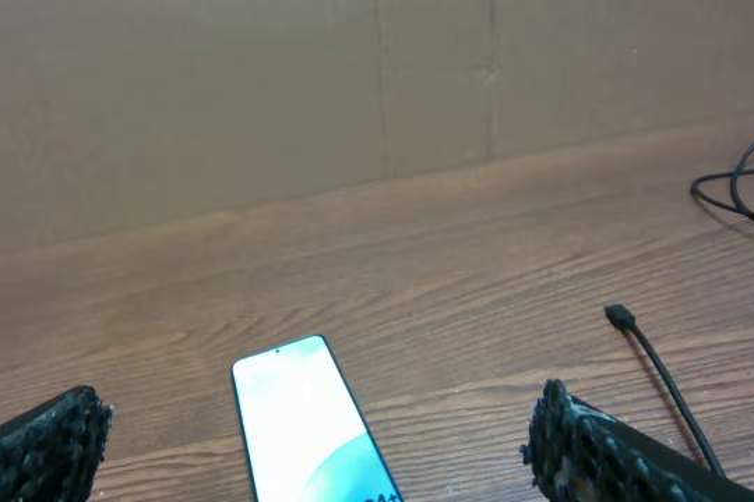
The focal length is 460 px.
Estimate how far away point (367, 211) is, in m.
0.560
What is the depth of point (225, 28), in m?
0.526
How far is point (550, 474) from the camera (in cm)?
9.3
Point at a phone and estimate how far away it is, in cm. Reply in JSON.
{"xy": [313, 452], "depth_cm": 26.9}
